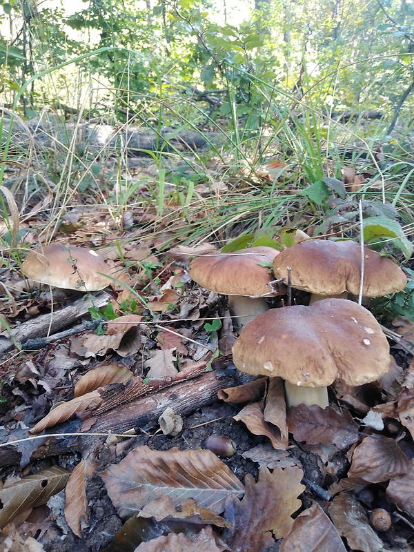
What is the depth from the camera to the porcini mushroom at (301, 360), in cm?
30.1
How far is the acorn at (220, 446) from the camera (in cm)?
33.4
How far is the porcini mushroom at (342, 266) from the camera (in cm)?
37.7
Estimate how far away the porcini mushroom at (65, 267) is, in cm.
52.7
